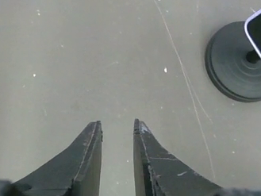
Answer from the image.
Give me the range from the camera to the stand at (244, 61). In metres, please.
It's about 0.426 m away.
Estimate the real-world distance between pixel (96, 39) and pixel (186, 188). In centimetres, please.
Best guess: 35.0 cm.
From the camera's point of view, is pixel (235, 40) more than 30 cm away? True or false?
True.
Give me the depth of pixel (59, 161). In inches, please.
Estimated at 3.7 in.
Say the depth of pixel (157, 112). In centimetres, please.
Roughly 39.7 cm from the viewpoint.
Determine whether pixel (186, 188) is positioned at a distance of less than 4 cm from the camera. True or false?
False.
